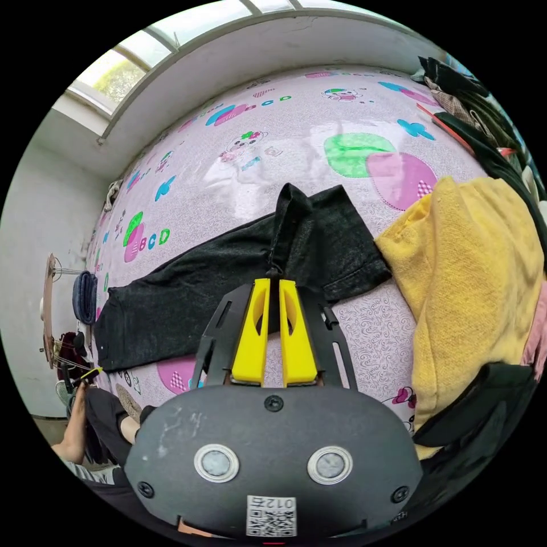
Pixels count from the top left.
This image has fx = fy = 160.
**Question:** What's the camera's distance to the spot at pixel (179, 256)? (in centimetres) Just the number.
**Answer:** 28.6

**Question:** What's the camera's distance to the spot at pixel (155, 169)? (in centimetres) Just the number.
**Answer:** 51.6

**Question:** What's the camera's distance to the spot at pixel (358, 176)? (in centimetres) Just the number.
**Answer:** 20.7

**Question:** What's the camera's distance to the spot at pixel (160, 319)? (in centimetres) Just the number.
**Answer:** 28.4

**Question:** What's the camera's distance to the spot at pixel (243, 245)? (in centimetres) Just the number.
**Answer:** 23.9

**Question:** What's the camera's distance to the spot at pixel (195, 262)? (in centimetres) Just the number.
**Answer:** 26.0

